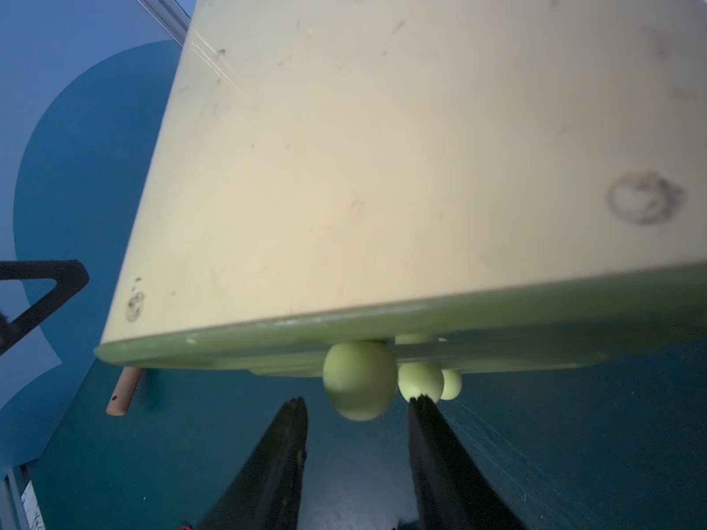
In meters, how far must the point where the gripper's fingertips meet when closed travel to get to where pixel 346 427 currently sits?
0.211

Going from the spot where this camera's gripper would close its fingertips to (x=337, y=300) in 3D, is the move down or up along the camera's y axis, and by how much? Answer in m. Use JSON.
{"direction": "up", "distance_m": 0.040}

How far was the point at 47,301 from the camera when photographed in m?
0.170

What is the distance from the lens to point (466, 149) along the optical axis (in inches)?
2.49

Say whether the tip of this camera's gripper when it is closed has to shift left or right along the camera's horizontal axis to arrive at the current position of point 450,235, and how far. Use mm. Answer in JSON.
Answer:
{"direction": "right", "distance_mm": 20}

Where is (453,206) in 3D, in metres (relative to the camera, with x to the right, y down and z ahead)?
(0.020, -0.011, 0.060)

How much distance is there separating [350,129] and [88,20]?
21.60 inches

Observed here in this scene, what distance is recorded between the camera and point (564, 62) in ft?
0.199

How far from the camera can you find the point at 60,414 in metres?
0.510

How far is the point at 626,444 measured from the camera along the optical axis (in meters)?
0.204

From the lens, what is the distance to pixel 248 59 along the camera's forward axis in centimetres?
11.8

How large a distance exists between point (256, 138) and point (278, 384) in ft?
0.952

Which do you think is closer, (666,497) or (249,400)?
(666,497)

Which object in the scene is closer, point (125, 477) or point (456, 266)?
point (456, 266)

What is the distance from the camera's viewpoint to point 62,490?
1.408 feet

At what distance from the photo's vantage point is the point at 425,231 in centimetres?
6.1

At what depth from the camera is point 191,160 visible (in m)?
0.113

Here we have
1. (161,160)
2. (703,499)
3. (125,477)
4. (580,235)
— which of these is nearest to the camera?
(580,235)

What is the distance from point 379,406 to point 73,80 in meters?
0.574

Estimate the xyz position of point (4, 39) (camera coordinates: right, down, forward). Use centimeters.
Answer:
(-41.9, -25.1, 33.8)

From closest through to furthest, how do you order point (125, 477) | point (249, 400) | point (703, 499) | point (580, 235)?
point (580, 235) → point (703, 499) → point (249, 400) → point (125, 477)

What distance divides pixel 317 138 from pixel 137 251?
80 mm

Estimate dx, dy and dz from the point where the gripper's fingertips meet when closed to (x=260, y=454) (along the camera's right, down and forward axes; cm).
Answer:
(-2.0, -0.7, -2.9)

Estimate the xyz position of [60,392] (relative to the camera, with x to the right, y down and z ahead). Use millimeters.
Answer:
(-493, 200, 500)

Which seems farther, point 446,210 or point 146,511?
point 146,511

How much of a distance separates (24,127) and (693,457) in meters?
0.721

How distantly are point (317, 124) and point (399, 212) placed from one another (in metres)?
0.042
